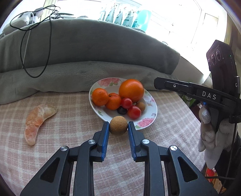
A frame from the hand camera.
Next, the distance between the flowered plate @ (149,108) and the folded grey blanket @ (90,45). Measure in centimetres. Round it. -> Roughly 24 cm.
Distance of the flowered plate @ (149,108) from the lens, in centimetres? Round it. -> Roughly 24 cm.
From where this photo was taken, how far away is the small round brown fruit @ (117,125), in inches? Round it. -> Roughly 4 in.
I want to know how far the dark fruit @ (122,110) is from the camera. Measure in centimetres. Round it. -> Roughly 21 cm.
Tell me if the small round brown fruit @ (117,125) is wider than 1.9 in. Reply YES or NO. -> NO.
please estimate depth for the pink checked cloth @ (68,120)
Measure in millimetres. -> Roughly 175 mm.
